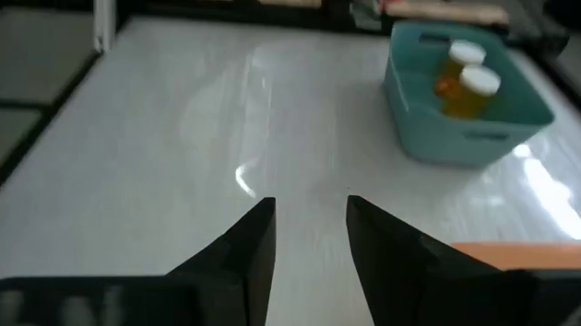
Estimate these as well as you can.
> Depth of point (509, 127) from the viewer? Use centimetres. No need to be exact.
Around 29 centimetres
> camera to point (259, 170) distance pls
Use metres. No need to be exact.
Around 0.33 metres
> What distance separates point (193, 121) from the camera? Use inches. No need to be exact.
Around 14 inches
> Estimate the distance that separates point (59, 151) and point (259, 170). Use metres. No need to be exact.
Around 0.22 metres
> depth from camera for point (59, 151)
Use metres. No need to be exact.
Around 0.32 metres
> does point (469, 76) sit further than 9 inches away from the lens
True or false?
True
